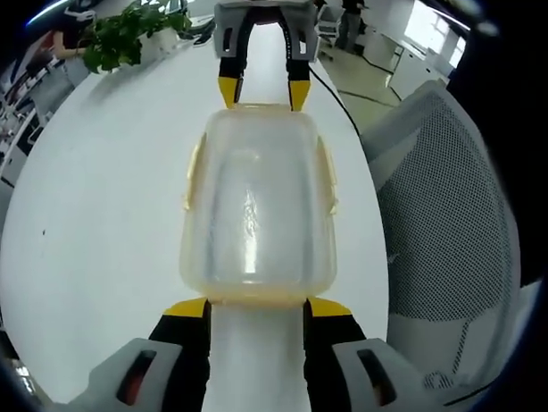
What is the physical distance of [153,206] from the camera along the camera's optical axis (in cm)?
20.2

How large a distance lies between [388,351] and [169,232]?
0.723 feet

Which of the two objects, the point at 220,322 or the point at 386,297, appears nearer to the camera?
the point at 220,322

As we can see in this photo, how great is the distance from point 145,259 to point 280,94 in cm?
33.9

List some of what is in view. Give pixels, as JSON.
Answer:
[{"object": "round white bench", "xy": [102, 217]}, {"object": "green plant", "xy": [128, 31]}, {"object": "grey mesh chair", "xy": [450, 226]}, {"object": "yellow latches", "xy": [193, 175]}, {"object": "clear plastic food container", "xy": [256, 204]}]

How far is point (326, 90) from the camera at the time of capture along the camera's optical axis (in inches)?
13.08

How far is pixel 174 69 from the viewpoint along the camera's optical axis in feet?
1.17

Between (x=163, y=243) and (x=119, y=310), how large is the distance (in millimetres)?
111

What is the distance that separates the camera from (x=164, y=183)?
8.51 inches

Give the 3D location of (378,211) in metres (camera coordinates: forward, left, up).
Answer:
(0.226, -0.140, -0.006)

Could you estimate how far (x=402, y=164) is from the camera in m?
0.24

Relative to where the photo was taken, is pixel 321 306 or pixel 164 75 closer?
pixel 321 306

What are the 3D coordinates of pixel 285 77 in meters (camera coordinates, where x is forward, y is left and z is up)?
(0.341, -0.027, 0.277)

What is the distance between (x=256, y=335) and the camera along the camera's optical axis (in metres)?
0.16

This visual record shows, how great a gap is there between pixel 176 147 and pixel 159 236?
131mm

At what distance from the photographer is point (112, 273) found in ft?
0.53

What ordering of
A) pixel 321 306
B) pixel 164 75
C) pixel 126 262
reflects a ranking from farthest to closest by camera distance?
pixel 164 75, pixel 126 262, pixel 321 306

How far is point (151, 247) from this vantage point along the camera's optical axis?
0.597 ft
